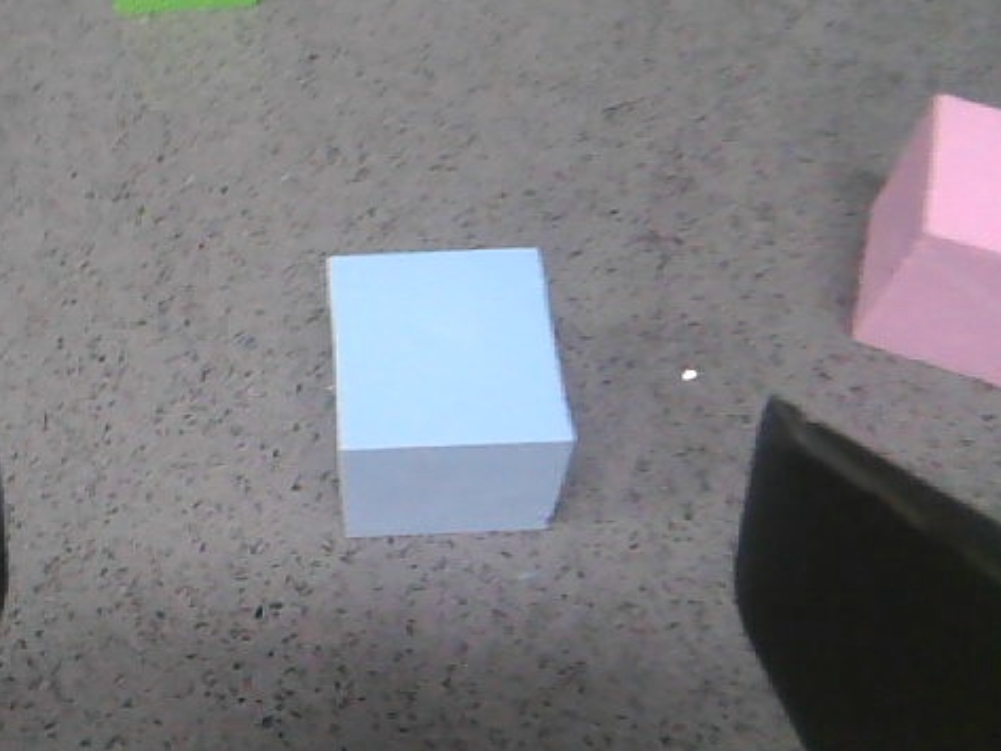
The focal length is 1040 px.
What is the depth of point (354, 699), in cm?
27.9
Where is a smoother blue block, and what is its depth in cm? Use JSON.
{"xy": [458, 436], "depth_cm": 25.8}
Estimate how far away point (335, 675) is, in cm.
28.3
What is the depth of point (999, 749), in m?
0.069
